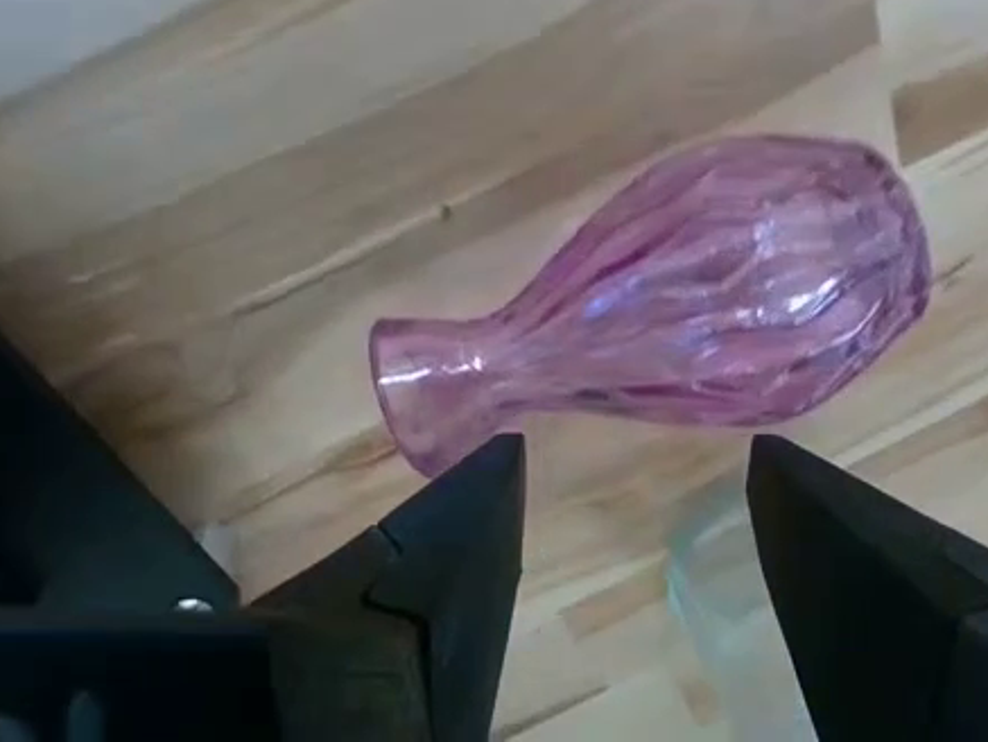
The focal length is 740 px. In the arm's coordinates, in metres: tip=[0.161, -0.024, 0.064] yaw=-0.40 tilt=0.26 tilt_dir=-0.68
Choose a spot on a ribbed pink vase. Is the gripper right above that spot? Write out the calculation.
Ribbed pink vase: at (729, 290)
Where the gripper would land: (588, 368)
Error right in the picture: about 0.025 m
Error up in the picture: about 0.016 m
Picture right, in the arm's axes = (cos(yaw), sin(yaw)) = (cos(-0.40), sin(-0.40)) = (0.921, -0.389)
Picture up, in the arm's axes = (-sin(yaw), cos(yaw)) = (0.389, 0.921)
Move = error right * picture right + error up * picture up = 0.025 * (0.921, -0.389) + 0.016 * (0.389, 0.921) = (0.029, 0.005) m
Goal = tip + move = (0.161, -0.024) + (0.029, 0.005) = (0.190, -0.019) m
Distance to move = sqrt(0.029^2 + 0.005^2) = 0.029 m
Lined up (within 0.02 m)? 0.029 >= 0.02, so no
